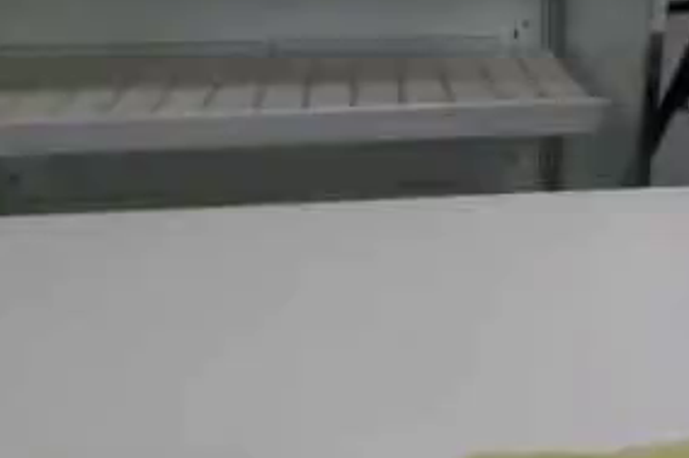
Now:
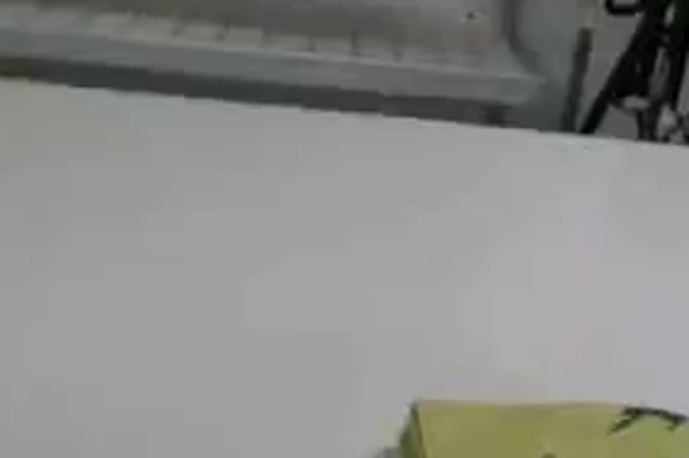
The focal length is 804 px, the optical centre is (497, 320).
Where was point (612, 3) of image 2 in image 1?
out of view
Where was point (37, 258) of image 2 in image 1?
out of view
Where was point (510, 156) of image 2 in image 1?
[616, 231]
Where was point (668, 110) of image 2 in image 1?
out of view
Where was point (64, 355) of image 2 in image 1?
out of view
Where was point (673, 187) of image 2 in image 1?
out of view
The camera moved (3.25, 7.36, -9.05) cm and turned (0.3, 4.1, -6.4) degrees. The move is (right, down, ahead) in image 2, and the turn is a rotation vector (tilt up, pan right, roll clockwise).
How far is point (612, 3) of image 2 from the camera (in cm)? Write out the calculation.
Match in image 1: out of view, so can't triangulate
Depth ≈ 134.9 cm
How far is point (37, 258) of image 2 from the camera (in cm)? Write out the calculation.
Match in image 1: out of view, so can't triangulate
Depth ≈ 35.2 cm
